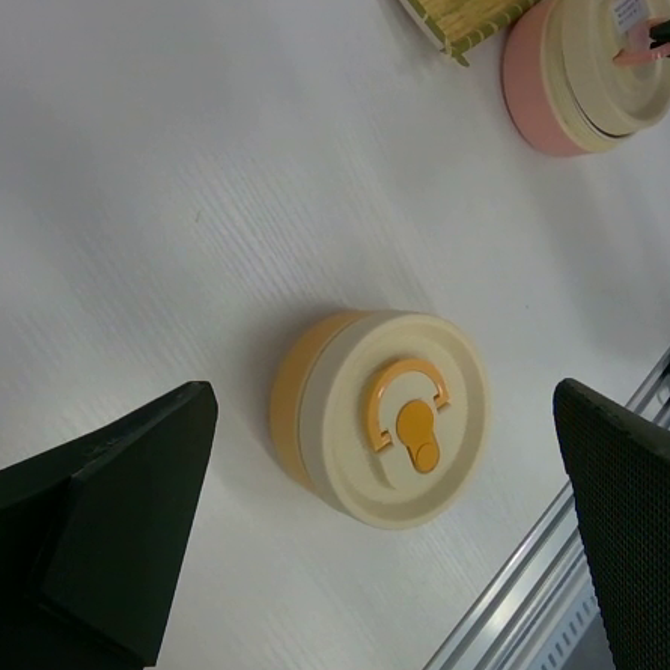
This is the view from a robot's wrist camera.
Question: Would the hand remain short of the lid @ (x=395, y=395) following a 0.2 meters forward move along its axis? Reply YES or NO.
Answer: NO

